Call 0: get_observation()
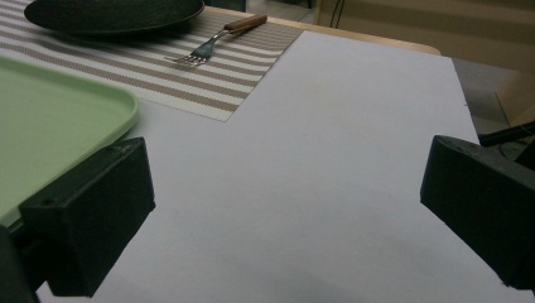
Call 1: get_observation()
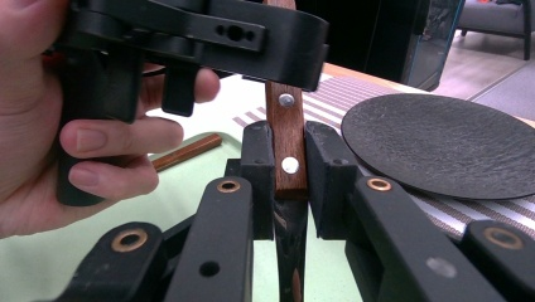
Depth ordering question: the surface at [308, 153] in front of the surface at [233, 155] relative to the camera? yes
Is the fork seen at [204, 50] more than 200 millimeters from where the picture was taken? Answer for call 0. yes
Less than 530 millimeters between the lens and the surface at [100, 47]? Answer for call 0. yes
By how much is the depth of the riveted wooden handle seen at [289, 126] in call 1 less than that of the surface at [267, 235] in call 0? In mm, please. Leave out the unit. 55
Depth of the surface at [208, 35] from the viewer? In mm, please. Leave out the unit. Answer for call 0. 350
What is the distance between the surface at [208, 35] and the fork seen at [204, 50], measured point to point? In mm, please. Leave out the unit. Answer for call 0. 63
